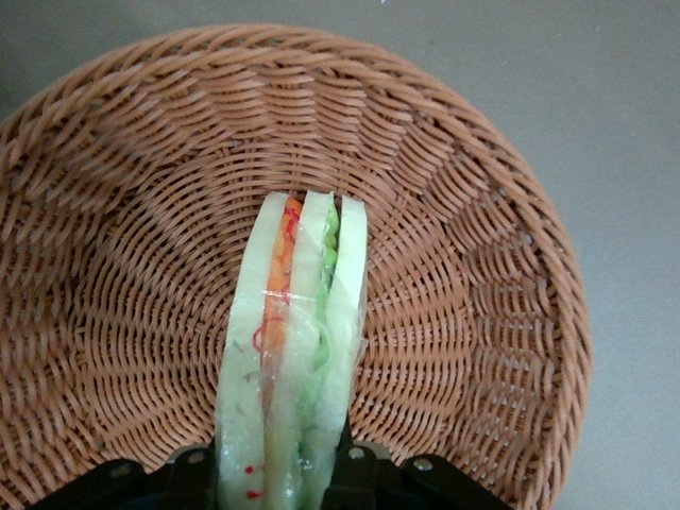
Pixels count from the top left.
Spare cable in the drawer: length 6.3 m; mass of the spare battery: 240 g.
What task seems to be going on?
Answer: The gripper seems to be placing a sandwich into a basket or picking it up from there.
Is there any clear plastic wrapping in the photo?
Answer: Yes
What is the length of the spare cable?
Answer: 6.3 m
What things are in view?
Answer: A wrapped sandwich, a wicker basket, black gripper jaws and a grey surface
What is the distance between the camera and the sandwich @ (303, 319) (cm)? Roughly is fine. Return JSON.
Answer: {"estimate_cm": 14}
